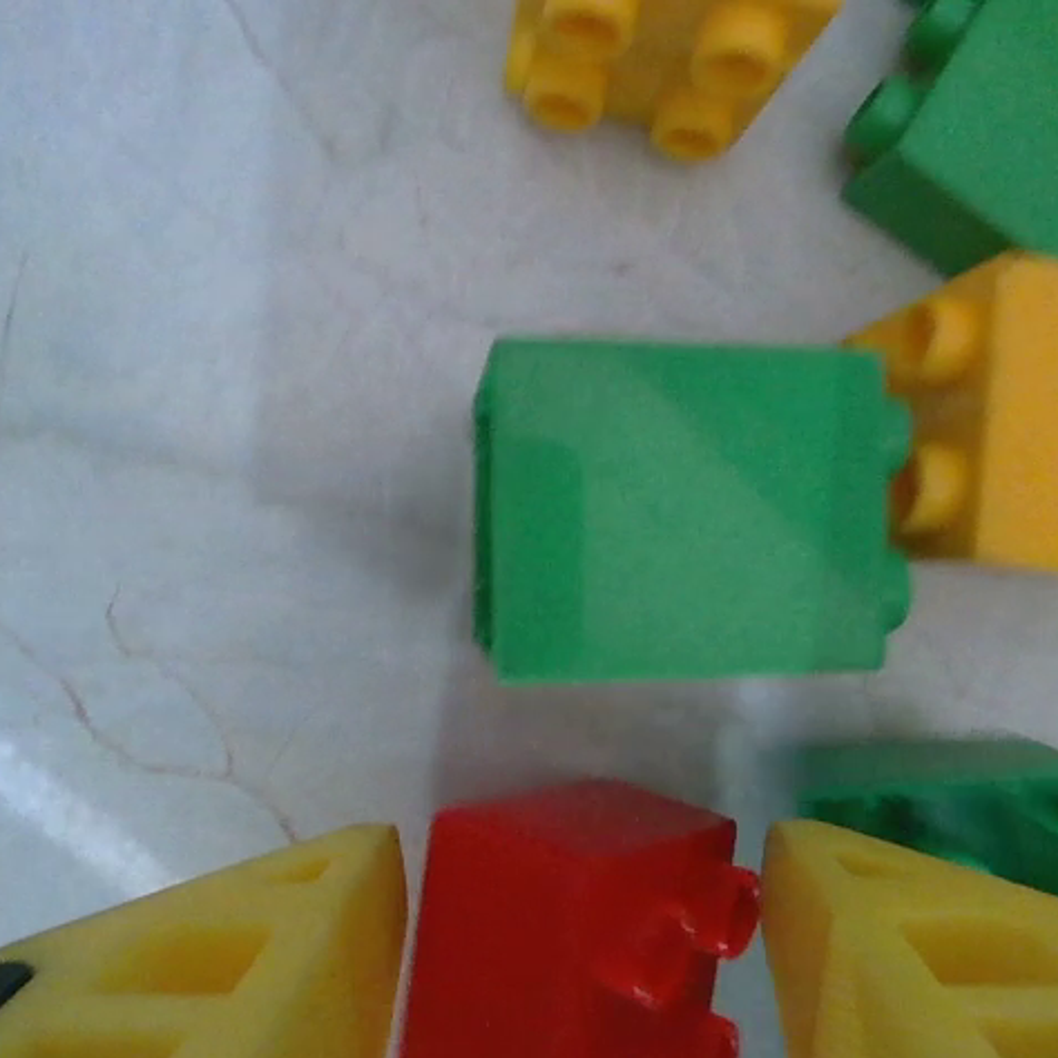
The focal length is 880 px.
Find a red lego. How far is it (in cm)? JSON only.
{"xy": [585, 905], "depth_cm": 7.6}
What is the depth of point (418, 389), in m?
0.11
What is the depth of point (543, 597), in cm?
7.9
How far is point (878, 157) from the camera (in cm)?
10.9
